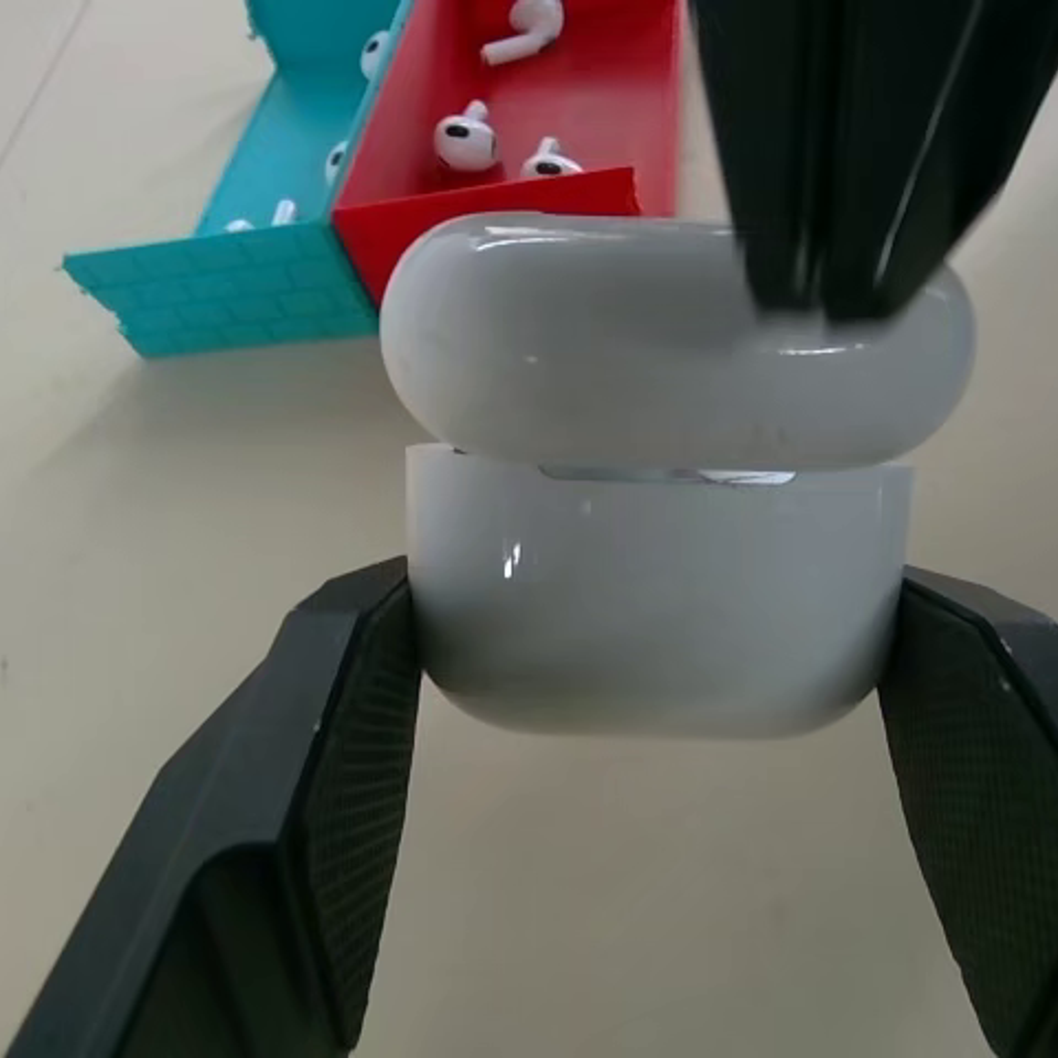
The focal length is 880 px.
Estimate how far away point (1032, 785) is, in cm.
6.5
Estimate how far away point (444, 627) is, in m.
0.086
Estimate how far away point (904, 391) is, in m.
0.074
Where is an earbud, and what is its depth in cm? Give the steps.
Location: (466, 144)
Edges: (456, 114), (474, 171)
Apparent size = sqrt((474 - 456)^2 + (171 - 114)^2) = 60 px
Actual size ≈ 2.0 cm
Distance from the camera = focal length * actual size / apparent size = 880 * 2.0 / 60 = 29.3 cm
